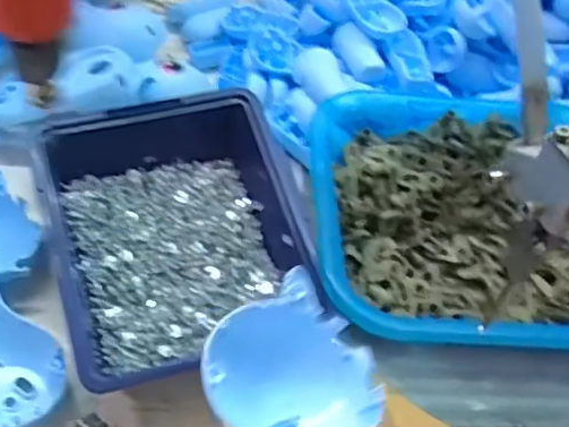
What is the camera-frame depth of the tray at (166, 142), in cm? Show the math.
Opposite edges: (131, 106), (187, 370)
Real span across the line of sight ≈ 16.2 cm
Span in the image = √((187 - 131)² + (370 - 106)²) = 270 px
Focal length ≈ 660 px
Depth = focal length · real span / span in the image = 660 · 16.2 / 270 = 39.6 cm
